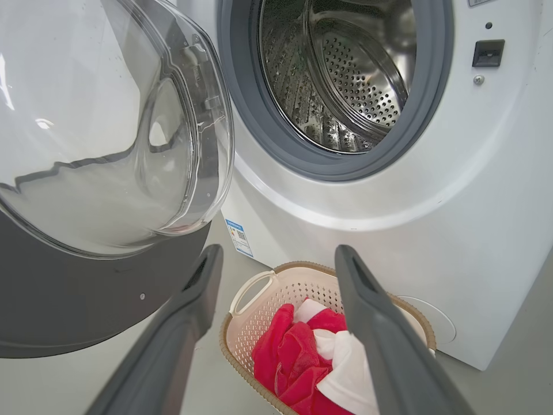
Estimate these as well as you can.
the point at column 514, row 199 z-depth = 11 inches
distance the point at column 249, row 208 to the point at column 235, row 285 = 9 inches
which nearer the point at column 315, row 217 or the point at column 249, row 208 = the point at column 315, row 217
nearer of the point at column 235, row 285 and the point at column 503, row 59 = the point at column 503, row 59
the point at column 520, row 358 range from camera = 18 inches
